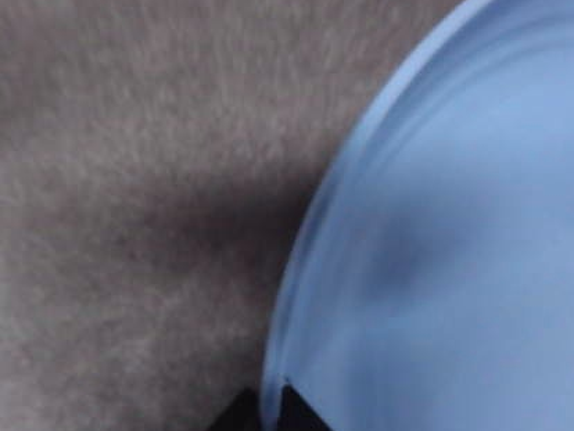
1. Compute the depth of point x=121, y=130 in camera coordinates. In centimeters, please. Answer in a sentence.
Measured from the camera, point x=121, y=130 is 13.7 cm away.
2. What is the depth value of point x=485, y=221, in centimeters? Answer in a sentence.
From the lens, point x=485, y=221 is about 12.6 cm away.
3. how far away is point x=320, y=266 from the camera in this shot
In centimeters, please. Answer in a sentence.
Point x=320, y=266 appears at a camera distance of 11.4 cm.
